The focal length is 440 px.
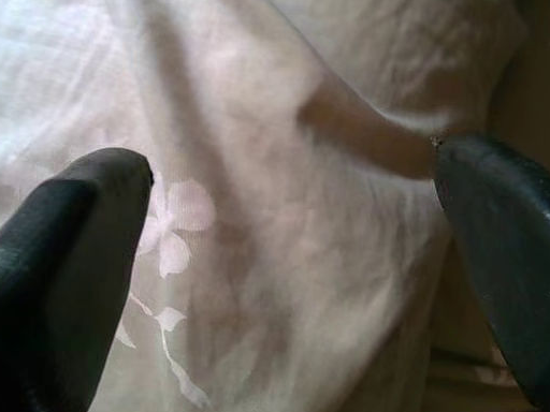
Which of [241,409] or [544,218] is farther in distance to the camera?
[241,409]

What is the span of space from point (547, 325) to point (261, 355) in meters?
0.10

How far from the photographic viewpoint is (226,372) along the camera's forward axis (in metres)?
0.14

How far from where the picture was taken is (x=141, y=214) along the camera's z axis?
0.10 meters

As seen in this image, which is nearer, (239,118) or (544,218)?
(544,218)

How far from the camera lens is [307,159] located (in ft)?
0.50

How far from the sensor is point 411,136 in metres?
0.16

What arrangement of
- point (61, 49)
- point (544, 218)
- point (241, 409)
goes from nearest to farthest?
point (544, 218) < point (241, 409) < point (61, 49)

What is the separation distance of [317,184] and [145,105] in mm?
75

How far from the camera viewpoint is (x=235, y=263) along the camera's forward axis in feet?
0.49

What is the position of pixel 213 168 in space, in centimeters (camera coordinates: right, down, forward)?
(-2.2, -1.3, 15.8)

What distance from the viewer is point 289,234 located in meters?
0.15

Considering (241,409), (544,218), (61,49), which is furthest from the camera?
(61,49)

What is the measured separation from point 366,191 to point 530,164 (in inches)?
3.17

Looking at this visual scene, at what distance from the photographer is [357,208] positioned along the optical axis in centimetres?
15.2

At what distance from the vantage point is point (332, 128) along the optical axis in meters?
0.15

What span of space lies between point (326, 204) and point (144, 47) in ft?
0.33

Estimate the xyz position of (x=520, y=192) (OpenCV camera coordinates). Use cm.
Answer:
(4.0, -0.2, 6.9)

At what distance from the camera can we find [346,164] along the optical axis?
15.5cm

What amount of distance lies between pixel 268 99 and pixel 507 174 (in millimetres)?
100

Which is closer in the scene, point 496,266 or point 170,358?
point 496,266

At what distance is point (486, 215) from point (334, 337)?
7.9 cm

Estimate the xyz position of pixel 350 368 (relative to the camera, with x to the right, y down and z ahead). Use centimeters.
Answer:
(2.5, 5.3, 14.1)
